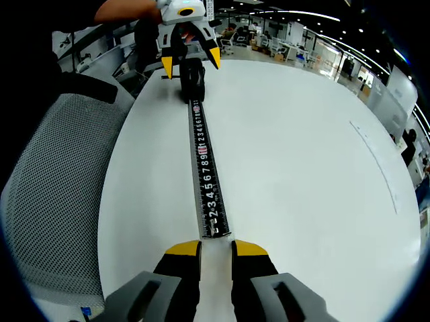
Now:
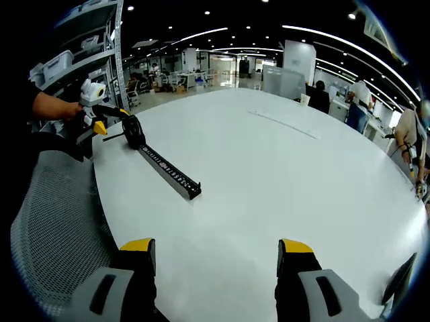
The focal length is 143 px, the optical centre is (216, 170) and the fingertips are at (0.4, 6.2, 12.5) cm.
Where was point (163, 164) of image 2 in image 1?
[203, 148]
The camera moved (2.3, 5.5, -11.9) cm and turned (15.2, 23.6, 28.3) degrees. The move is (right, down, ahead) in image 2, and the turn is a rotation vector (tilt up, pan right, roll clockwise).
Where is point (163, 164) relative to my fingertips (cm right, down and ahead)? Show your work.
Same point in image 1: (203, 148)
Lens distortion: small
Corrected for the turn = (203, 148) rotated by (-15.2, -23.6, -28.3) degrees = (139, 211)
Parallax in y = 211 - 164 = 47 px
Pixels from centre = 211 - 170 = 41 px
Depth = (focal length * move down - pixels from centre * move ahead) / parallax = (143 * 5.5 - 41 * (-11.9)) / 47 = (786.5 - (-487.9)) / 47 = 1274.4 / 47 = 27.1 cm
Right of the camera ≈ -10.5 cm
Down from the camera ≈ -1.2 cm
From the fingertips = (right, down, depth) - fingertips = (-10.5, -1.2, 27.1) - (0.4, 6.2, 12.5) = (-10.9, -7.4, 14.6) cm
Would closing now pinch that exact spot? no
